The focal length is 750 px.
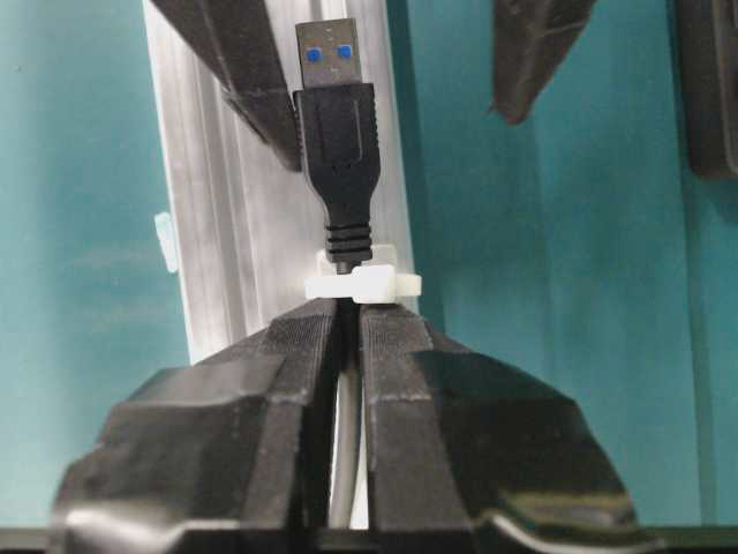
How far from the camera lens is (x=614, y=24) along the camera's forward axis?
0.22 meters

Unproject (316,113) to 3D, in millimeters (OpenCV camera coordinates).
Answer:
(-10, -36, 153)

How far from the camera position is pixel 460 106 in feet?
0.72

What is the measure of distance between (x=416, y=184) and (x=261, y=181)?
5.1 centimetres

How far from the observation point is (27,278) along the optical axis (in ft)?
0.70

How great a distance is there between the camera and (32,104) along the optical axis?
209mm

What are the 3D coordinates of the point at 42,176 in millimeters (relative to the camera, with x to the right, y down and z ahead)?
(-91, -31, 211)

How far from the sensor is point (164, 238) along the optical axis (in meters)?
0.21

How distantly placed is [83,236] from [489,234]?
0.12m

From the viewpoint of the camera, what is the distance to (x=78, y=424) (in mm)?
218

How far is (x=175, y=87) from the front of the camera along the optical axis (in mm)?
191

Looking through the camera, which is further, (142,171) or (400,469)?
(142,171)

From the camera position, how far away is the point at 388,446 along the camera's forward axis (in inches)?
3.04

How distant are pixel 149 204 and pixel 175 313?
1.25 inches

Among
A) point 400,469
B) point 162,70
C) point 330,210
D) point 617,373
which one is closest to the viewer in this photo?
point 400,469

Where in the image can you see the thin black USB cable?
[337, 149]

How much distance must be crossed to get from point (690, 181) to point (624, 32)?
49 millimetres
